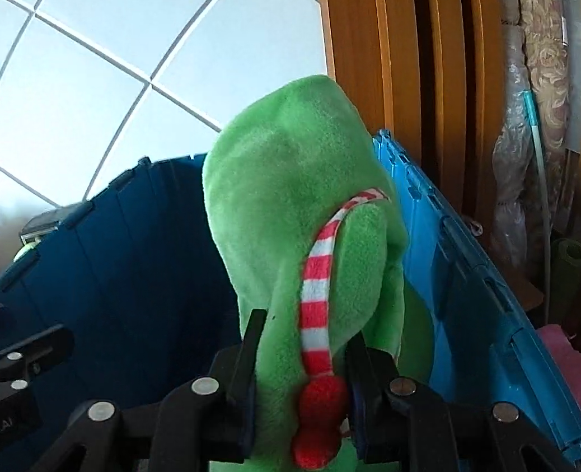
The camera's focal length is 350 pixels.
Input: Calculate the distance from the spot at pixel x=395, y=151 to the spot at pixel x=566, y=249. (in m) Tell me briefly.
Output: roughly 0.980 m
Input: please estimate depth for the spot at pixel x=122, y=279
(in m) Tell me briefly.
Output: 0.409 m, roughly.
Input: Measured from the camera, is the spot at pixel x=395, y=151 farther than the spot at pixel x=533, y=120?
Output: No
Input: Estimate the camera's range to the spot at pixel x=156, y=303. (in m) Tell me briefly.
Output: Somewhere near 0.482 m.
